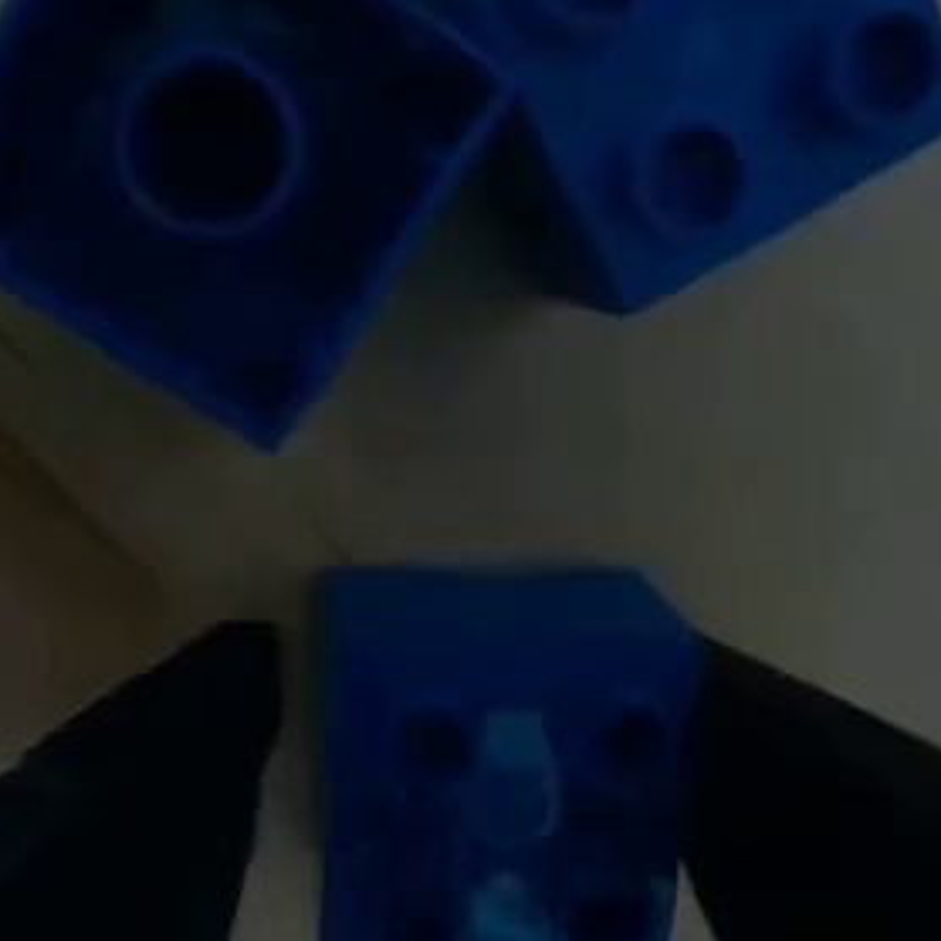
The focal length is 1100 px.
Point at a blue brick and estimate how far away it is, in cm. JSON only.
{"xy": [489, 766], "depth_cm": 8.6}
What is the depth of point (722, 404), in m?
0.096
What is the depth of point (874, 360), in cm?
9.6
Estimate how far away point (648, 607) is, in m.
0.093
